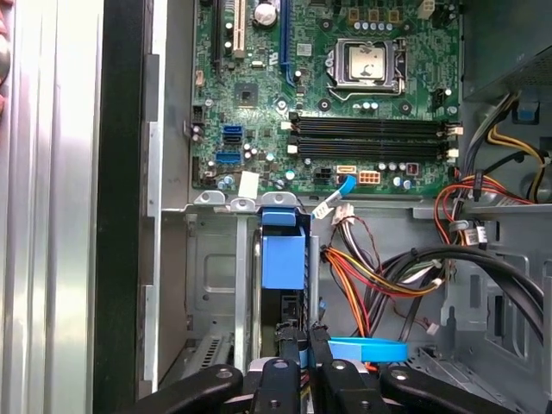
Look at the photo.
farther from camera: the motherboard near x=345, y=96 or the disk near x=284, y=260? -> motherboard
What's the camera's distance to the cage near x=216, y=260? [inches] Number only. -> 12.8
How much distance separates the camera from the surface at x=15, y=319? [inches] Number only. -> 12.8
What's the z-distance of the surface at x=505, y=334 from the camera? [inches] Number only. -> 12.4
